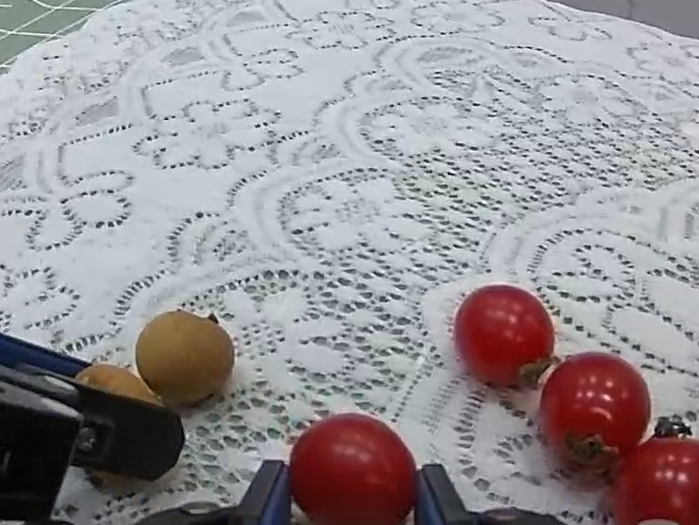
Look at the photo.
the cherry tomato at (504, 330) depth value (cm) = 19.4
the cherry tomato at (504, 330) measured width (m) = 0.029
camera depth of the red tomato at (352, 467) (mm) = 134
